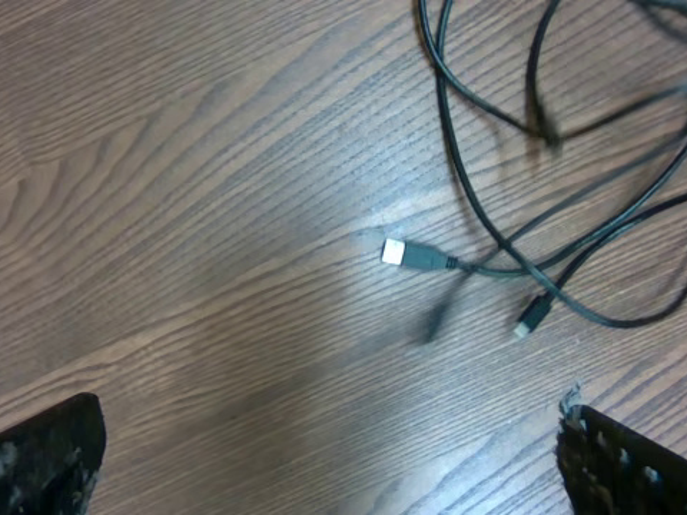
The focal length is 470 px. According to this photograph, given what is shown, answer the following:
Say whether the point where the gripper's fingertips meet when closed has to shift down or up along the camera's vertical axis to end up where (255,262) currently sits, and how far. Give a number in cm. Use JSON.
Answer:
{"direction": "up", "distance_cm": 3.1}

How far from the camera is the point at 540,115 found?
0.987 feet

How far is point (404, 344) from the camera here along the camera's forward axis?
303 millimetres

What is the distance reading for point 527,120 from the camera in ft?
0.987

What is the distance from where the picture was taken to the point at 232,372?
11.92 inches

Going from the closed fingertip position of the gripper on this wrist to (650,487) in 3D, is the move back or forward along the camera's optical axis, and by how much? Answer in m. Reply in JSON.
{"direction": "back", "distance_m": 0.025}

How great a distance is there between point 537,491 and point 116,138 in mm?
360

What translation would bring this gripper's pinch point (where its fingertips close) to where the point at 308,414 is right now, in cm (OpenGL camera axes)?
(-2.1, -6.9, -20.8)

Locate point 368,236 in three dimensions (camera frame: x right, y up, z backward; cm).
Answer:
(1.6, 1.3, -30.2)

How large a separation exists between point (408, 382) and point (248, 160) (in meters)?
0.178

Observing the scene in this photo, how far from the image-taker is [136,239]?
301 mm

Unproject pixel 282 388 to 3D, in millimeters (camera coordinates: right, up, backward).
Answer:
(-40, -85, -303)

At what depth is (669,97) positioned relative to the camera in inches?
11.85

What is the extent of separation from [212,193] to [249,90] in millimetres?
71

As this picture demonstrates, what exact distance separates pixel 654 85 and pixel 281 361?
302mm

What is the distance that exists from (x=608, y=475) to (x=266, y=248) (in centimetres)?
24.5

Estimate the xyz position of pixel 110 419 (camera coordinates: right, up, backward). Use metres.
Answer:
(-0.153, -0.107, -0.303)

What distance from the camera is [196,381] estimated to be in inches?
11.92

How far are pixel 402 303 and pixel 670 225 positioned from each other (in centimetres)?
18.2

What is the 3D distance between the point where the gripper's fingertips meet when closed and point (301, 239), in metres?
0.213

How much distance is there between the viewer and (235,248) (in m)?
0.301

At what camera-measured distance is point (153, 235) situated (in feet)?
0.987
